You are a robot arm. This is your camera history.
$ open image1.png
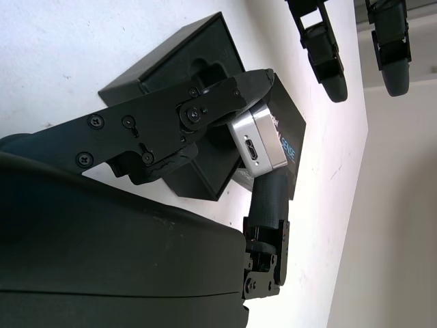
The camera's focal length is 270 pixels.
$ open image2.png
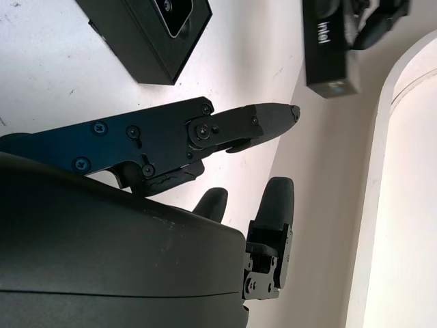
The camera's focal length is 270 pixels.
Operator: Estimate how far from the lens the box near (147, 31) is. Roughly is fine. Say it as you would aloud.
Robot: seventeen centimetres
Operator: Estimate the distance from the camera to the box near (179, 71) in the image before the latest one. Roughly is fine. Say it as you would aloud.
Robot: thirteen centimetres
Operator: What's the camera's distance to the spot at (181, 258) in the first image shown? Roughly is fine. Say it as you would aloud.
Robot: seven centimetres
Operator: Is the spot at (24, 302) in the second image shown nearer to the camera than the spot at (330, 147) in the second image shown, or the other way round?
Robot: the spot at (24, 302) in the second image shown
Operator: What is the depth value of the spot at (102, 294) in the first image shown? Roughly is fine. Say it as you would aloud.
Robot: five centimetres
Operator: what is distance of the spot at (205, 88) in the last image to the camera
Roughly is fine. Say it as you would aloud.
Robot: thirty-two centimetres
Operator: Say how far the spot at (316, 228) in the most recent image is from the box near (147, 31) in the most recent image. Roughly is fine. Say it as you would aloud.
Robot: fifty-seven centimetres
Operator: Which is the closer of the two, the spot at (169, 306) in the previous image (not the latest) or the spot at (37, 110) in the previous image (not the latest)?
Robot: the spot at (169, 306) in the previous image (not the latest)
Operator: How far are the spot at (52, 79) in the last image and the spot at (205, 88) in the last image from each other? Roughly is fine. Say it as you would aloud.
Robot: nineteen centimetres
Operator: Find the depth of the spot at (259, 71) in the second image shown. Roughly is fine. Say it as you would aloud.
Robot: forty-eight centimetres
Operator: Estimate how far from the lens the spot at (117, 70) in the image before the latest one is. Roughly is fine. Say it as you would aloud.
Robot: fourteen centimetres
